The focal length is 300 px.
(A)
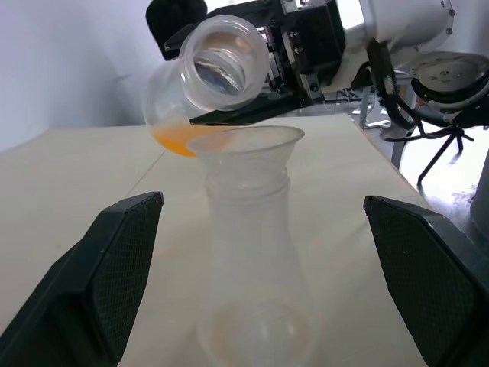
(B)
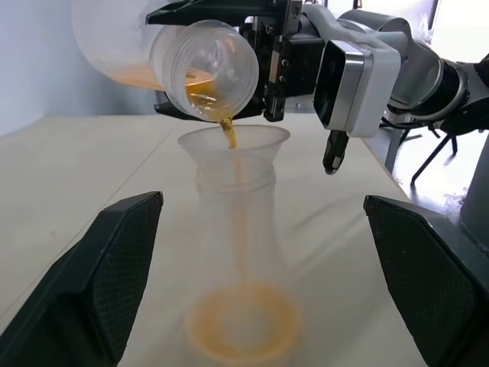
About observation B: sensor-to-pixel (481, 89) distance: 10.9 inches.
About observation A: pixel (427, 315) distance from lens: 2.7 inches.
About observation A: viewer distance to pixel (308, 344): 7.9 inches.
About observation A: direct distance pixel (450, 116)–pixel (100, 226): 13.3 inches.
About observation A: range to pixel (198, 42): 6.5 inches.
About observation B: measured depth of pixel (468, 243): 2.5 inches.
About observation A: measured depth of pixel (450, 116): 11.6 inches.
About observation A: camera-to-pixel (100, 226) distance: 2.7 inches.
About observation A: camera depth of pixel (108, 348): 2.5 inches.
